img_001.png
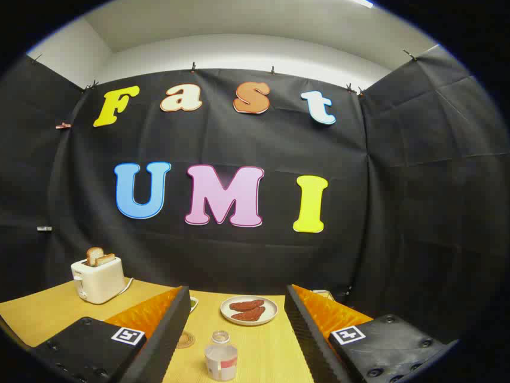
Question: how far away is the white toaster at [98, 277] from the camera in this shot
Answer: 16.9 inches

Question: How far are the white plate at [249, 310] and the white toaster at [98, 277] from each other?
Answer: 21.2 inches

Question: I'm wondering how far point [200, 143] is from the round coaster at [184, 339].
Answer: 35.4 inches

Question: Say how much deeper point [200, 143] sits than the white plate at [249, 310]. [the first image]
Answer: 13.5 inches

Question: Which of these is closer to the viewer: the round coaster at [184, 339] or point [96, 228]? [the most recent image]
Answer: the round coaster at [184, 339]

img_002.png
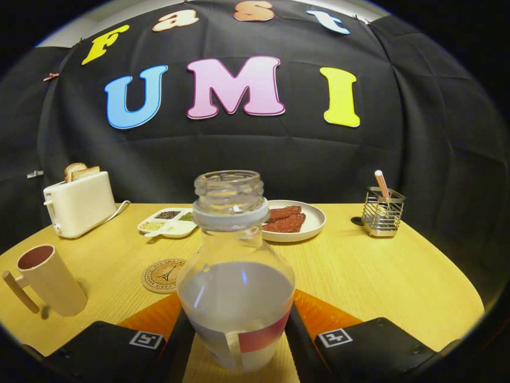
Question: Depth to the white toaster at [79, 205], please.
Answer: 14.2 inches

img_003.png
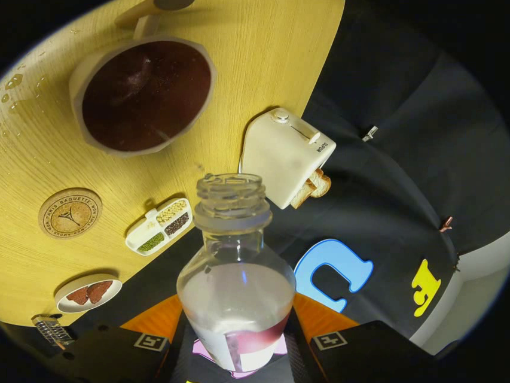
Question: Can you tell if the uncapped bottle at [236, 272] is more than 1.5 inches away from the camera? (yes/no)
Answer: yes

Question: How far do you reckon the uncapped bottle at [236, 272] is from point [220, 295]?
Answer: 0.6 inches

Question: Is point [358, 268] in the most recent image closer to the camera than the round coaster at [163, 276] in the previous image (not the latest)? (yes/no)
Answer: no

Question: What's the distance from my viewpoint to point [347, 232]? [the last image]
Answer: 27.2 inches

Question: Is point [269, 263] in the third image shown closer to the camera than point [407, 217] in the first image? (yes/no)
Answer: yes

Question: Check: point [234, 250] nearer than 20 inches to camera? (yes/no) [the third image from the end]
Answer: no

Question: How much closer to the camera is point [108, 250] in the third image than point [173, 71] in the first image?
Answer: 26.1 inches

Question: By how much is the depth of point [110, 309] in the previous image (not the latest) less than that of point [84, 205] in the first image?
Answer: 24.4 inches

